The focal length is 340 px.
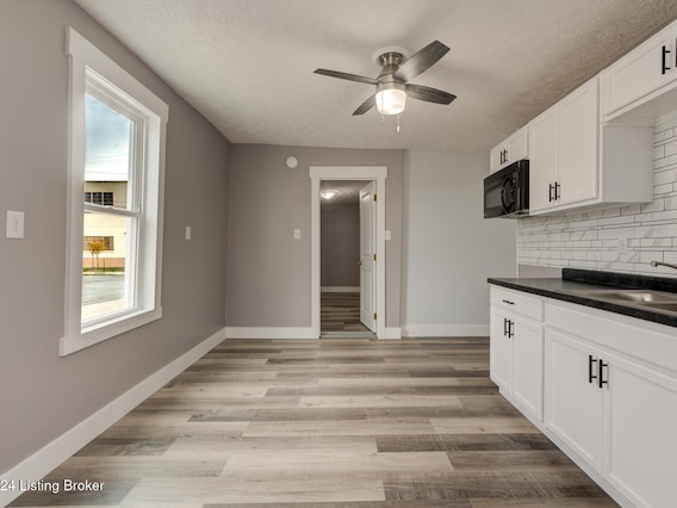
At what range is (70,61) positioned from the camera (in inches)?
71.4

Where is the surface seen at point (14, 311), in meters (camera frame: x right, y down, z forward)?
(-1.40, 0.25, 1.55)

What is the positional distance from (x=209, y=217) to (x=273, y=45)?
2030 millimetres

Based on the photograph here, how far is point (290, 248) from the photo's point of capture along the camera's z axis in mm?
4299

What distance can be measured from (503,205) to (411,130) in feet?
4.43

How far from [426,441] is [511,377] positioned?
2.65 feet

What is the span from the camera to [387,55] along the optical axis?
2197 millimetres

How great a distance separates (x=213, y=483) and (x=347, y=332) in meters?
3.07

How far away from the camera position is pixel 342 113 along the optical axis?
321 centimetres

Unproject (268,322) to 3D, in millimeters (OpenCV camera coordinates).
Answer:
(-855, 848, 4303)

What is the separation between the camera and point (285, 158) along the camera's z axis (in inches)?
168

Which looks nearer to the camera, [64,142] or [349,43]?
[64,142]

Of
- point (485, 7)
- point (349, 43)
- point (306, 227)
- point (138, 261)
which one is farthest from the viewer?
point (306, 227)

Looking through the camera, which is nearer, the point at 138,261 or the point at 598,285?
the point at 598,285

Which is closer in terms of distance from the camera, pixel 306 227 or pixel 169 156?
pixel 169 156

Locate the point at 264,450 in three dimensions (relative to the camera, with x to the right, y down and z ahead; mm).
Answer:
(-403, 1070, 1900)

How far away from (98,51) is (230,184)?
7.62 ft

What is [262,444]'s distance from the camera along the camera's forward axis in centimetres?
196

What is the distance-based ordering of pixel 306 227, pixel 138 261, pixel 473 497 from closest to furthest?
pixel 473 497, pixel 138 261, pixel 306 227

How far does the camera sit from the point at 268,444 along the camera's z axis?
1957 millimetres

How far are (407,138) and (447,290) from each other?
193 cm

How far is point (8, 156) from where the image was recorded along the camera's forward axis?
151 cm

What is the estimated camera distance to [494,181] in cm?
304
